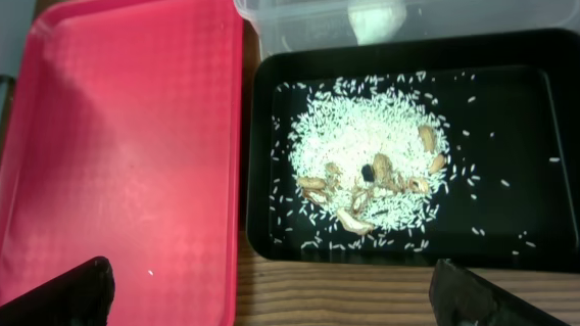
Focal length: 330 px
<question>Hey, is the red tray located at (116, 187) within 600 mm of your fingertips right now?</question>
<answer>Yep.</answer>
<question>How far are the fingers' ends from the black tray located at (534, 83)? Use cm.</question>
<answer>31.7 cm.</answer>
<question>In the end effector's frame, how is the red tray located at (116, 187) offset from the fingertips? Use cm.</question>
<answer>17.0 cm to the left, 11.2 cm down, 23.8 cm forward.</answer>
